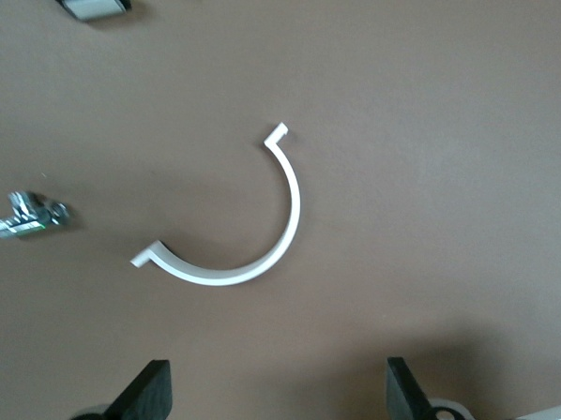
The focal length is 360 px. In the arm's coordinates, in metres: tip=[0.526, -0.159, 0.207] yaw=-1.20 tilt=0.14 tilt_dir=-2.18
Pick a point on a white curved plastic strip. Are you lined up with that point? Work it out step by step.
White curved plastic strip: at (269, 259)
Going straight down, the gripper lands at: (276, 252)
Error right in the image ≈ -0.007 m
Error up in the image ≈ -0.006 m
Image right, in the arm's axes = (cos(yaw), sin(yaw)) = (cos(-1.20), sin(-1.20)) = (0.362, -0.932)
Image up, in the arm's axes = (-sin(yaw), cos(yaw)) = (0.932, 0.362)
Move = error right × image right + error up × image up = -0.007 × (0.362, -0.932) + (-0.006) × (0.932, 0.362) = (-0.008, 0.004) m
New position = tip + move = (0.526, -0.159) + (-0.008, 0.004) = (0.518, -0.155) m
Length of the move = √((-0.008)² + 0.004²) = 0.009 m
Lined up (within 0.02 m)? 0.009 < 0.02, so yes
